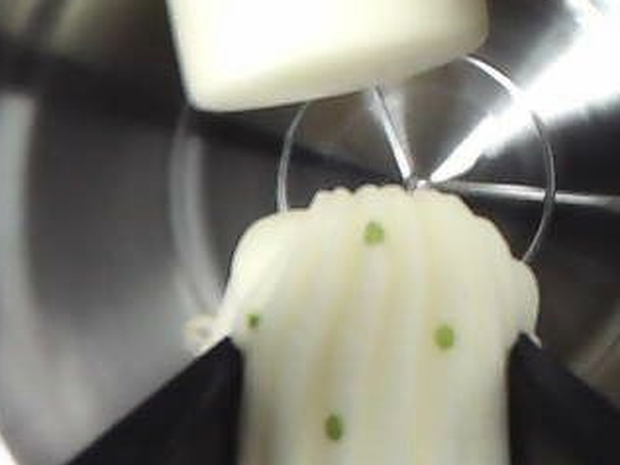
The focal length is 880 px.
How much farther away does point (310, 24) sit than the ridged bun near (379, 393)? Answer: That's about 0.042 meters.
what depth is point (532, 413) at Answer: Somewhere near 0.103 meters.
Where along the depth axis is point (416, 232), counting from the camera? Answer: Estimated at 0.124 meters.
Estimate the distance from the camera to point (322, 279). Answer: Its depth is about 0.121 meters.
camera to point (418, 256) distance pls Answer: Maybe 0.122 meters.
Depth estimate for point (152, 409), please. Answer: About 0.102 meters.
